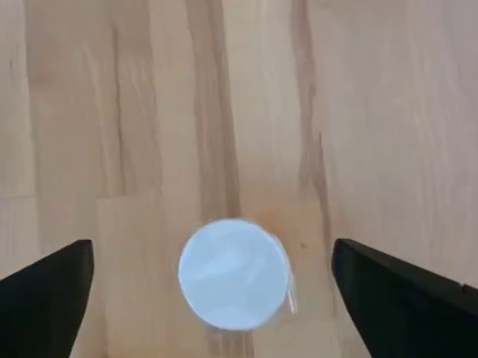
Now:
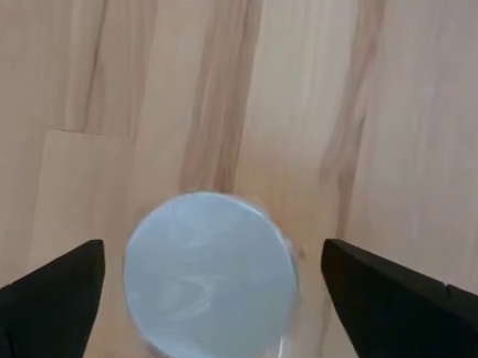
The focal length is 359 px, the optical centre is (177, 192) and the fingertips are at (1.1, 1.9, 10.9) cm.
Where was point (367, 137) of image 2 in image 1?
[327, 148]
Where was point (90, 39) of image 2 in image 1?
[113, 125]
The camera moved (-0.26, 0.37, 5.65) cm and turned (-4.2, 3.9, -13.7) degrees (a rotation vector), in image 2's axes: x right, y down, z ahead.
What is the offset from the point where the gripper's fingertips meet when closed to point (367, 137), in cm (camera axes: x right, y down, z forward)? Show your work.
Match in image 1: (327, 148)
Lens distortion: small
Without the rotation = (327, 148) rotated by (4.2, -3.9, 13.7) degrees = (309, 156)
Disparity in x = 309 - 367 = -58 px
Pixels from centre = 309 - 177 = 132 px
Depth = (focal length · move right - pixels from centre · move ahead) / disparity = (359 · (-0.26) - 132 · 5.65) / (-58) = (-93.34 - 745.8) / (-58) = -839.14 / (-58) = 14.5 cm
Right of the camera = (x - centre x) · depth / focal length = (367 - 177) · 14.5 / 359 = 7.7 cm
Down from the camera = (y - centre y) · depth / focal length = (137 - 192) · 14.5 / 359 = -2.2 cm
From the fingertips = (right, down, depth) - fingertips = (7.7, -2.2, 14.5) - (1.1, 1.9, 10.9) = (6.6, -4.1, 3.6) cm
Is that point where the fingertips would close? no
